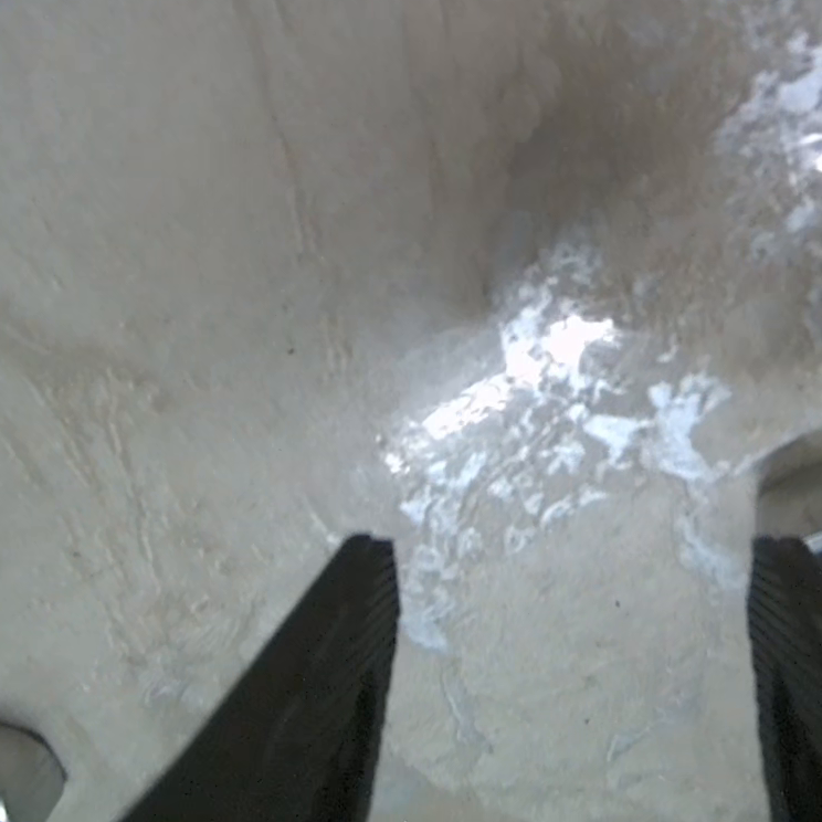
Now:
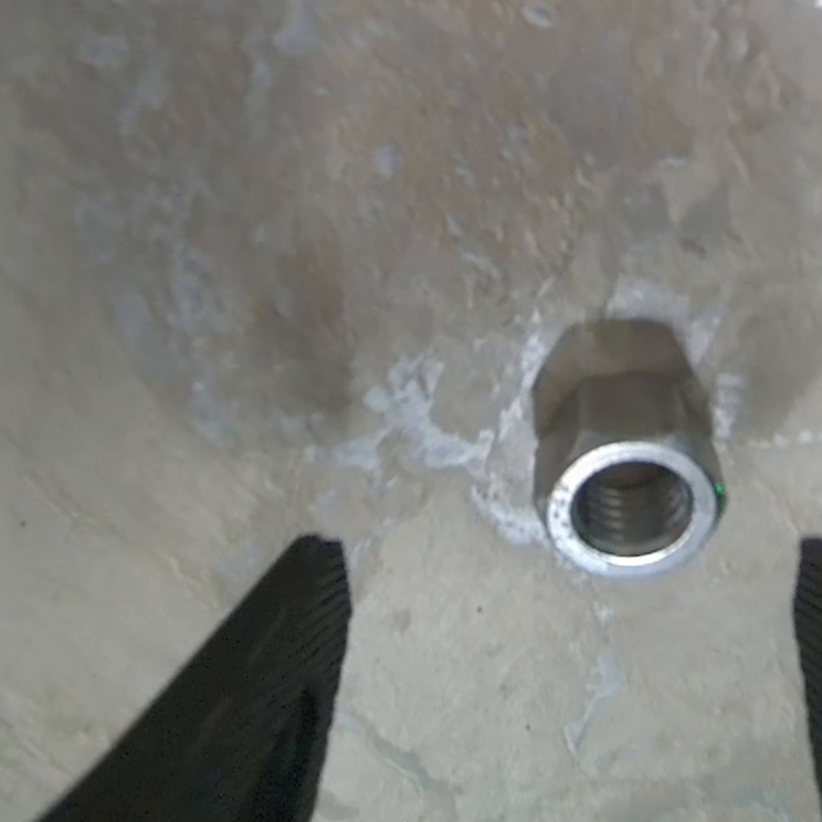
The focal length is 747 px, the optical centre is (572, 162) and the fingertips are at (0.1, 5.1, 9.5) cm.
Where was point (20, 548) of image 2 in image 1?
[272, 369]
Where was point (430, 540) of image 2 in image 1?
[618, 528]
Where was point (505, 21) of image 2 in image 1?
out of view
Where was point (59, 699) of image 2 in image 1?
[203, 512]
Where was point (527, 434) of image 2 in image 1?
[753, 481]
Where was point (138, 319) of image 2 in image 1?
[516, 239]
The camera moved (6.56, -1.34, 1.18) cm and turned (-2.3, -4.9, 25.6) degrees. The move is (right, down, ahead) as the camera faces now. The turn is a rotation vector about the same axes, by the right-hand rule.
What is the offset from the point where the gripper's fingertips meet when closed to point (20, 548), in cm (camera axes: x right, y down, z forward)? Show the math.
Same point in image 1: (272, 369)
Lens distortion: small
With the camera's turn undone = (272, 369) rotated by (2.3, 4.9, -25.6) degrees = (452, 425)
Parallax in x = 452 - 20 = 432 px
Pixels from centre = 452 - 572 = -120 px
Depth = (focal length * move right - pixels from centre * move ahead) / parallax = (747 * 6.56 - (-120) * 1.18) / 432 = (4900.32 - (-141.6)) / 432 = 5041.92 / 432 = 11.7 cm
Right of the camera ~ -8.7 cm
Down from the camera ~ 5.7 cm
Offset = (right, down, depth) - fingertips = (-8.7, 5.7, 11.7) - (0.1, 5.1, 9.5) = (-8.8, 0.6, 2.2) cm
If I closed now, would that point be between the fingertips? no
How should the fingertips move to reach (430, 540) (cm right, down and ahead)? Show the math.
Same point in image 1: (618, 528)
Lens distortion: small
With the camera's turn undone = (618, 528) rotated by (2.3, 4.9, -25.6) degrees = (827, 429)
Parallax in x = 827 - 430 = 397 px
Pixels from centre = 827 - 572 = 255 px
Depth = (focal length * move right - pixels from centre * move ahead) / parallax = (747 * 6.56 - 255 * 1.18) / 397 = (4900.32 - 300.9) / 397 = 4599.42 / 397 = 11.6 cm
Right of the camera ~ -2.2 cm
Down from the camera ~ 5.5 cm
Offset = (right, down, depth) - fingertips = (-2.2, 5.5, 11.6) - (0.1, 5.1, 9.5) = (-2.3, 0.4, 2.1) cm
If I closed now, would that point be between the fingertips? no
